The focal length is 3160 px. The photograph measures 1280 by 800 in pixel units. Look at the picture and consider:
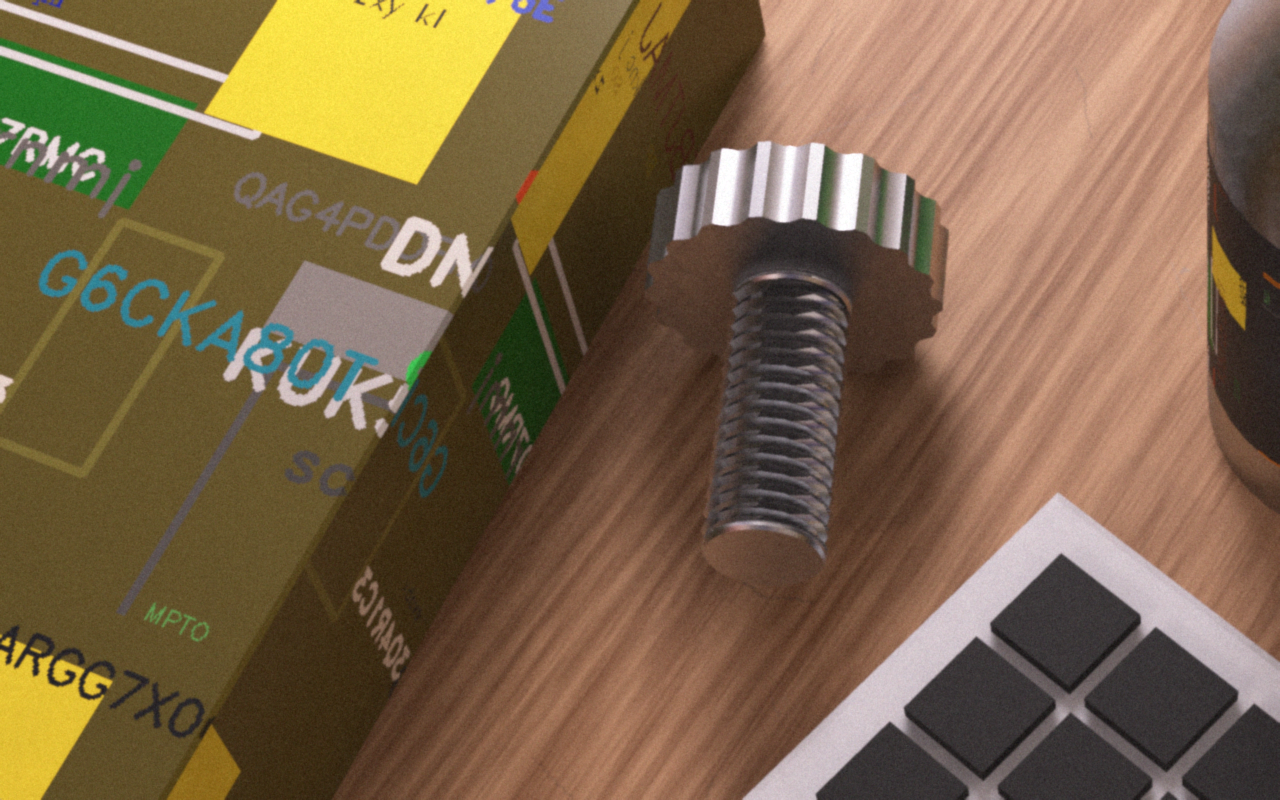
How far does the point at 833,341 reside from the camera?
0.496 m

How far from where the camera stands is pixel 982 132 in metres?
0.547

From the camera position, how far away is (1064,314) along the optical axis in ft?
1.725

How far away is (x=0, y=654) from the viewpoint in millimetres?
462

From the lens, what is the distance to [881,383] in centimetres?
52.4

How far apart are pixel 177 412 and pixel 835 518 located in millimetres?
108

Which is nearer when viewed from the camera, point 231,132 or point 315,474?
point 315,474

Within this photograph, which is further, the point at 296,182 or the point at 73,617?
the point at 296,182

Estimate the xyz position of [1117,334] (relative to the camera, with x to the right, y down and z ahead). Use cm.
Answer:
(7.9, -1.1, 52.2)

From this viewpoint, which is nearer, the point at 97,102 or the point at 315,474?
the point at 315,474

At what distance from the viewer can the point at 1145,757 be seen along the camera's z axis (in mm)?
468

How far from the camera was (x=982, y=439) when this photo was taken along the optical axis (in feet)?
1.693

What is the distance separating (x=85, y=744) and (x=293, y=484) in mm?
49

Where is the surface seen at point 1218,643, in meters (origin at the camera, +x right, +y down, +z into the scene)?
(0.087, 0.037, 0.475)

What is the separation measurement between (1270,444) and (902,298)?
62 millimetres

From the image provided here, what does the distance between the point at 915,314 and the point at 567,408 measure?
63 millimetres

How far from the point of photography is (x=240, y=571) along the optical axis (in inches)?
18.25

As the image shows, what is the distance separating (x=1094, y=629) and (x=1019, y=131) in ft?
0.351

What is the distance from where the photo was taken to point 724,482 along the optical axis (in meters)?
0.485

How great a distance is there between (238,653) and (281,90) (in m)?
0.101

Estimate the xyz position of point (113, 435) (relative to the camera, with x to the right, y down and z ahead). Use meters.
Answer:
(-0.080, 0.005, 0.479)
